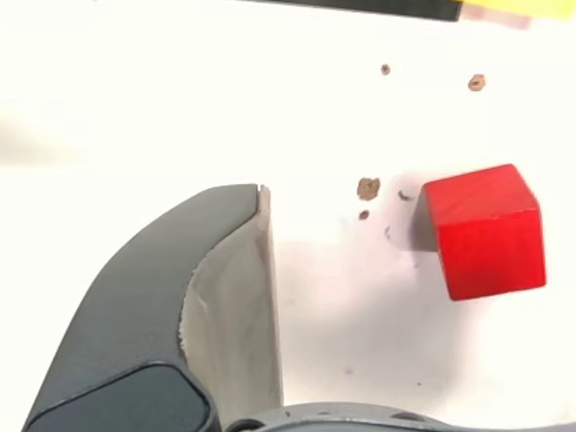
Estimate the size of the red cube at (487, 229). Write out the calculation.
True size ≈ 5.5 cm
Edges: (474, 171), (502, 293)
Size in pixels = sqrt((502 - 474)^2 + (293 - 171)^2) = 125 px
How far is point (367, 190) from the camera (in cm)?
25.7
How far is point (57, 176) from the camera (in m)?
0.276
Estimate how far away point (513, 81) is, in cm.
22.2
